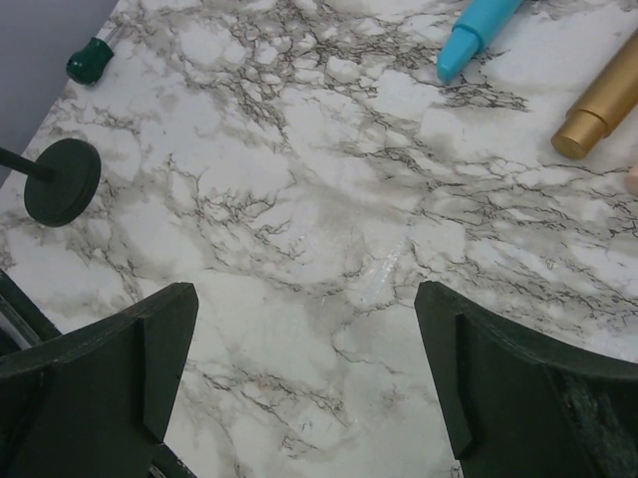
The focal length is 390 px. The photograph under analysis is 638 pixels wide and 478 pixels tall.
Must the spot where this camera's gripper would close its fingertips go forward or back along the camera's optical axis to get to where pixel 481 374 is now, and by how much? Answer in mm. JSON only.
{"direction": "back", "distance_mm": 58}

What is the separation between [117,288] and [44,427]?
36.3 centimetres

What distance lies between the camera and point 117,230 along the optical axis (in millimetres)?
416

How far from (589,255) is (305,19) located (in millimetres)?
337

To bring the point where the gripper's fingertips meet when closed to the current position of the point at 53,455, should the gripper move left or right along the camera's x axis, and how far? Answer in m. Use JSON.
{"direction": "left", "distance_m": 0.044}

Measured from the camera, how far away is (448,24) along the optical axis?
1.105 ft

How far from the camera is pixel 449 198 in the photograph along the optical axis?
296mm

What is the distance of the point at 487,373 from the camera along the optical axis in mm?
87

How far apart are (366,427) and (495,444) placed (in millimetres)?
210

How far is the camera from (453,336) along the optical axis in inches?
4.33

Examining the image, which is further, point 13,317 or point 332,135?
point 13,317

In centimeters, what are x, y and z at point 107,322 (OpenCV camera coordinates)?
(-5.7, 2.2, 10.4)

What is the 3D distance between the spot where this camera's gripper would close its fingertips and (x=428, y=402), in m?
0.166

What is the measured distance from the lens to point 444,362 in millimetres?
119

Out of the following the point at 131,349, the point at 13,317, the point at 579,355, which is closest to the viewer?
the point at 579,355

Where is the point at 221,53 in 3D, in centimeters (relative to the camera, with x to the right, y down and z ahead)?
(-11.0, -20.8, 43.0)

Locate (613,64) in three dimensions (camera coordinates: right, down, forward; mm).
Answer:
(192, -117, 255)

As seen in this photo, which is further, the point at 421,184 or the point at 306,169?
the point at 306,169

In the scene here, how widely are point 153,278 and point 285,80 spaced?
0.234 metres

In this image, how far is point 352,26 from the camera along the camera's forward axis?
374 mm

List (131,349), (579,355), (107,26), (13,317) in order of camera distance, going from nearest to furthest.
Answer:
(579,355)
(131,349)
(13,317)
(107,26)

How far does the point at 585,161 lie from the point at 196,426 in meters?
0.359

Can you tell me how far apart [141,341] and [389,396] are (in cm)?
21.2

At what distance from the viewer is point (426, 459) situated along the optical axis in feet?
0.840

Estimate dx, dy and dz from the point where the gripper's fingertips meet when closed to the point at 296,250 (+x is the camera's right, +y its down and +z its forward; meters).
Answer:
(-0.015, -0.012, 0.183)

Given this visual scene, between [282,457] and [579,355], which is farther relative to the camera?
[282,457]

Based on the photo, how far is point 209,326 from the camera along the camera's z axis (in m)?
0.343
